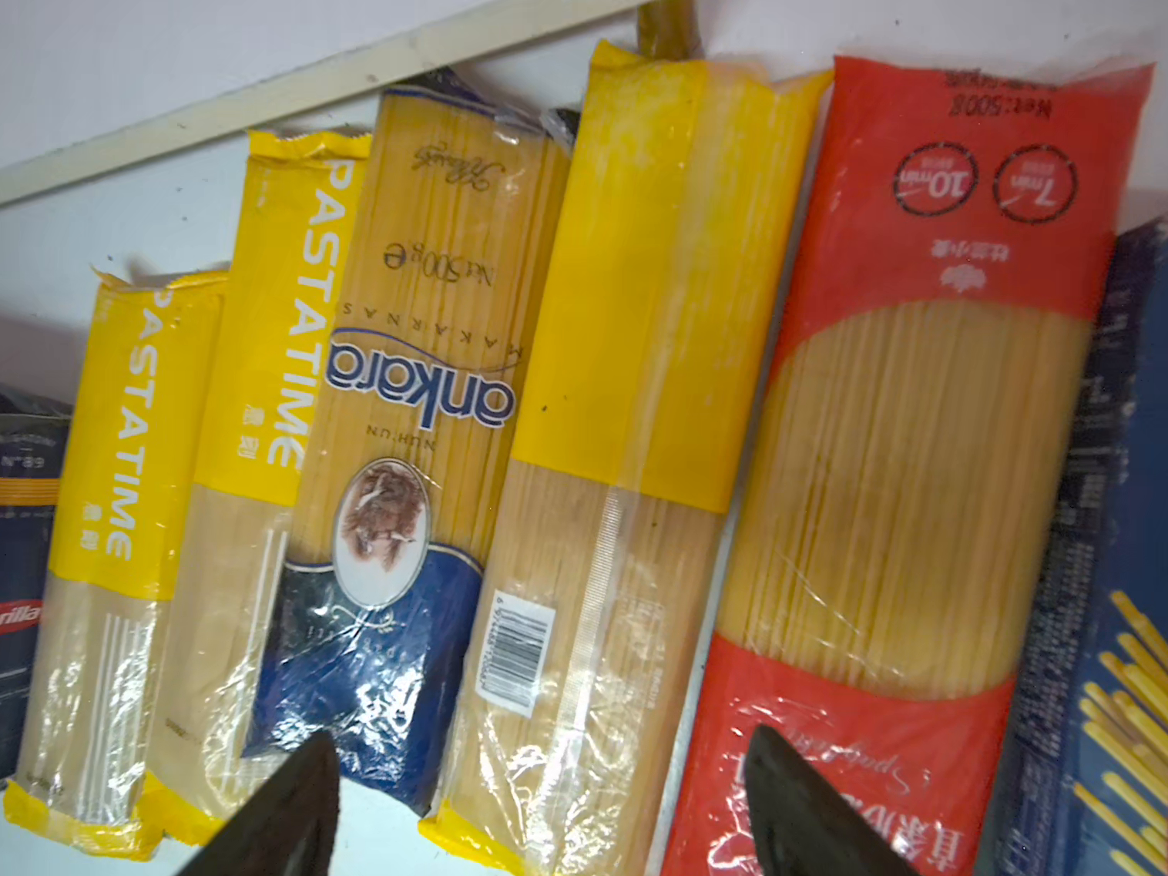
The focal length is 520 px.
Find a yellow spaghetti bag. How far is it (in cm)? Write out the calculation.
Location: (154, 329)
Opposite edges: (79, 848), (144, 287)
Size in pixels = √((144 - 79)² + (848 - 287)²) = 565 px
True size ≈ 26.0 cm
Distance = focal length × true size / size in pixels = 520 × 26.0 / 565 = 23.9 cm
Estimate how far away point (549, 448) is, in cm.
19.3
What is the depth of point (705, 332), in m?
0.177
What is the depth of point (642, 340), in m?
0.182
